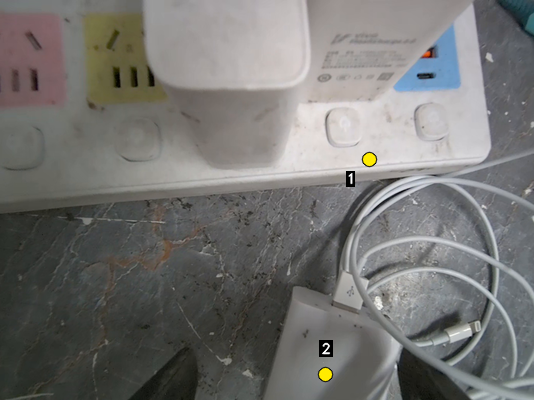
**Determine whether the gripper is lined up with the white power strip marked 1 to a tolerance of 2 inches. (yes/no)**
no

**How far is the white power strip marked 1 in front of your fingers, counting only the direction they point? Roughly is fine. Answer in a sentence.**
Ignoring sideways offset, the white power strip marked 1 is ahead of the fingertips along the tool axis by 2 inches.

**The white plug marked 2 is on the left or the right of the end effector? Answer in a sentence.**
Relative to my fingers, the white plug marked 2 is on my right.

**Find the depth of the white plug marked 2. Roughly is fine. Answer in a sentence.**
From the viewpoint of this photo, the white plug marked 2 is 4 inches away.

